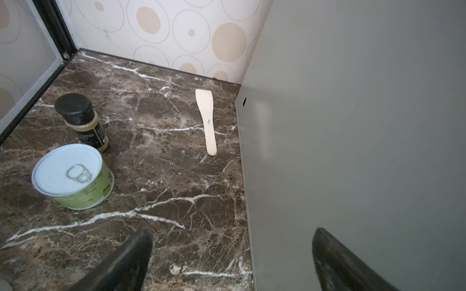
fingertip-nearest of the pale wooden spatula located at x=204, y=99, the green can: The green can.
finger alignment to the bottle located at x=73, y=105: Left: 9 in / up: 1 in.
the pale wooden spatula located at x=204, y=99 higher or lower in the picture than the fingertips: Higher.
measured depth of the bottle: 9 in.
